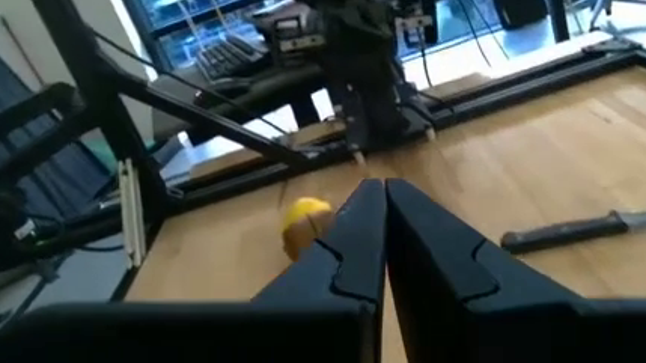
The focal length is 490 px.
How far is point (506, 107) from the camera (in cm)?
70.1
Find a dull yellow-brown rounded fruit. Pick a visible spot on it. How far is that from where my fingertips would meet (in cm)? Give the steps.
Where the fingertips would meet: at (391, 195), depth ~ 10.9 cm
Dull yellow-brown rounded fruit: at (309, 217), depth ~ 52.1 cm
Forward = object depth - fingertip depth = 52.1 - 10.9 = 41.2 cm
Right of the fingertips ~ -4.7 cm
Down from the fingertips ~ 9.4 cm
Distance = sqrt(forward**2 + right**2 + down**2) = sqrt(41.2**2 + (-4.7)**2 + 9.4**2) = 42.5 cm
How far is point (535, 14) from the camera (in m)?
3.452
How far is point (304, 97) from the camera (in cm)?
102.1
